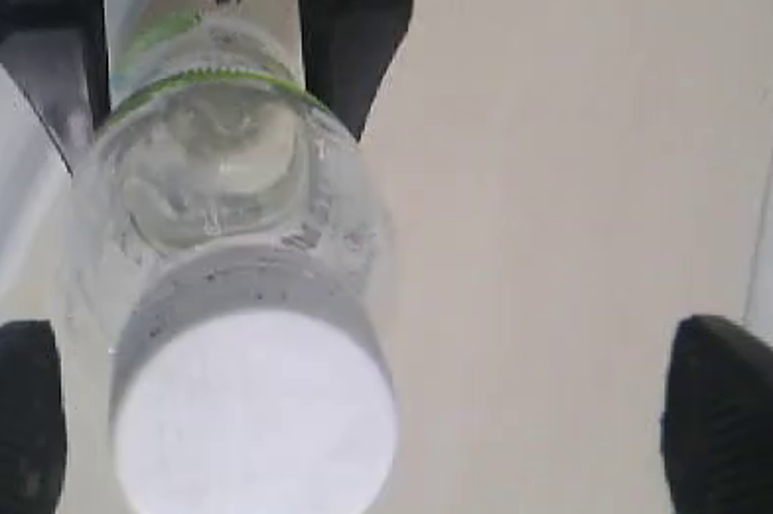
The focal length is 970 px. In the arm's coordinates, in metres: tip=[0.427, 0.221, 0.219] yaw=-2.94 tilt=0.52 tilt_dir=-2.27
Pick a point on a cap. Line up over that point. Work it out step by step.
Cap: at (253, 434)
Going straight down, the gripper lands at: (320, 356)
Offset right in the picture ≈ -0.008 m
Offset up in the picture ≈ -0.012 m
Picture right, in the arm's axes = (cos(yaw), sin(yaw)) = (cos(-2.94), sin(-2.94)) = (-0.980, -0.200)
Picture up, in the arm's axes = (-sin(yaw), cos(yaw)) = (0.200, -0.980)
Move = offset right × picture right + offset up × picture up = -0.008 × (-0.980, -0.200) + (-0.012) × (0.200, -0.980) = (0.005, 0.013) m
New position = tip + move = (0.427, 0.221) + (0.005, 0.013) = (0.432, 0.234) m
Distance to move = √(0.005² + 0.013²) = 0.014 m
Already lined up (within 0.02 m)? 0.014 < 0.02, so yes
